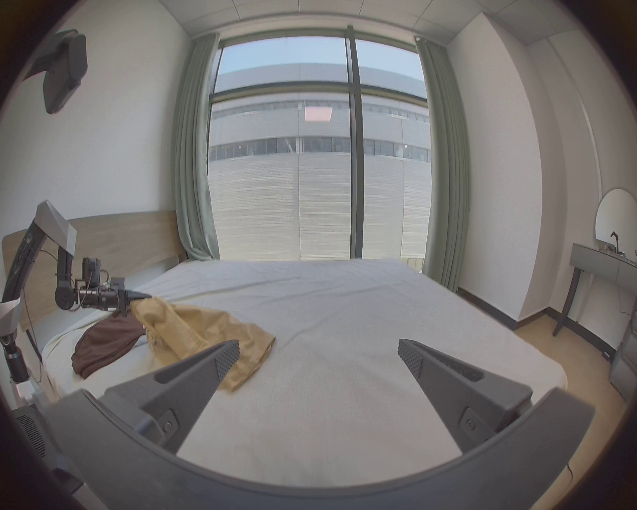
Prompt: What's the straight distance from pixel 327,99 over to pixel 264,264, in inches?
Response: It's about 65.7 inches.

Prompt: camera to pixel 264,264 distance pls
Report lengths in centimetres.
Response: It's roughly 132.5 centimetres from the lens.

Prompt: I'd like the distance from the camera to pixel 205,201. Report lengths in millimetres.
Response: About 1314 millimetres.

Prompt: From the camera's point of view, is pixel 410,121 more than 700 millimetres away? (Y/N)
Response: Y

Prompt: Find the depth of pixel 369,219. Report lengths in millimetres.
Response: It's roughly 1511 millimetres from the lens.

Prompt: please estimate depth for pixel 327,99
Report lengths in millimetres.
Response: I'd estimate 1319 millimetres.

